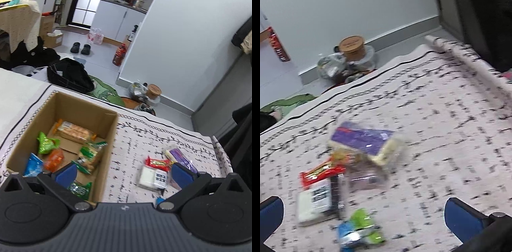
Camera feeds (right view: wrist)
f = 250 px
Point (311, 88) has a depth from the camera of 52 inches.
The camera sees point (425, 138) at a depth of 13 inches.
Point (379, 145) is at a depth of 12 inches.
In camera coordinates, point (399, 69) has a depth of 17 inches.
